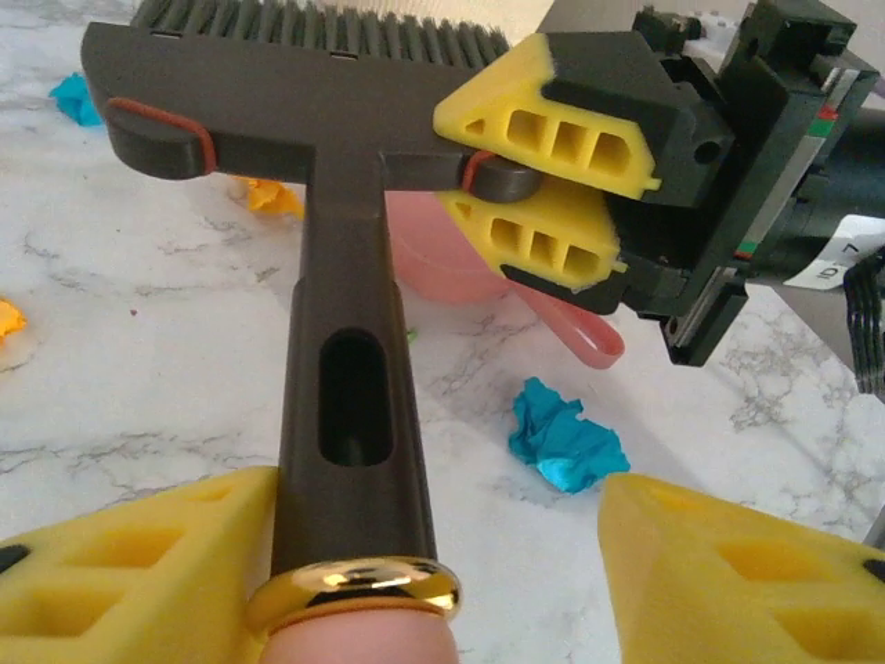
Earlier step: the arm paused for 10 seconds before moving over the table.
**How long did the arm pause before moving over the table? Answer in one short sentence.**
The arm paused for 10 seconds.

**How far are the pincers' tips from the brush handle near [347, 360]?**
roughly 1.2 in

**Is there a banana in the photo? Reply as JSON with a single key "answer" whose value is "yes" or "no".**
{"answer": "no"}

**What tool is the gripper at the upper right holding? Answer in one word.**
Brush

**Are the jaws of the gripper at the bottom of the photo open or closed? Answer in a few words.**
They are open.

